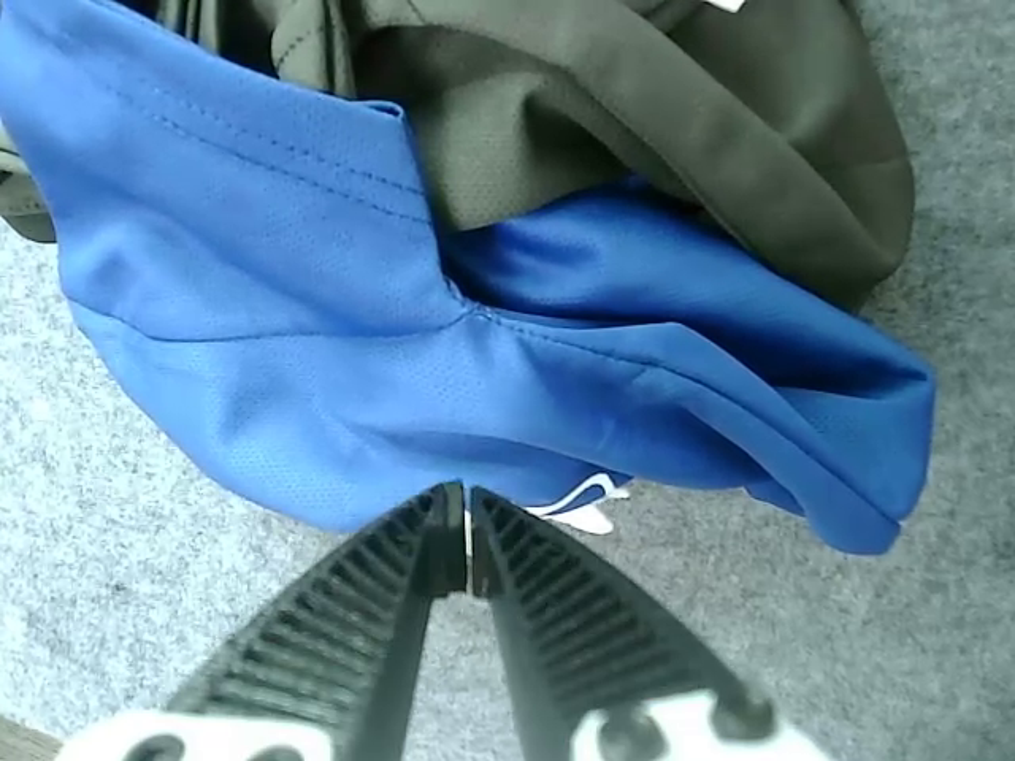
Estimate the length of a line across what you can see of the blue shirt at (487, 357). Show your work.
Real span ≈ 22.7 cm
Opposite edges: (49, 206), (913, 505)
Span in pixels = √((913 − 49)² + (505 − 206)²) = 914 px
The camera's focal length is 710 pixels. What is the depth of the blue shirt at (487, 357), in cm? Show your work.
Distance from the camera = focal length × real span / span in pixels = 710 × 22.7 / 914 = 17.6 cm
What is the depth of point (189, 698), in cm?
8.0
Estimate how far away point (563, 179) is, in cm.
15.3
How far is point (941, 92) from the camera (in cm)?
21.9
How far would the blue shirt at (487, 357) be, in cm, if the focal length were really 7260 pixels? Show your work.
Distance from the camera = focal length × real span / span in pixels = 7260 × 22.7 / 914 = 180.3 cm
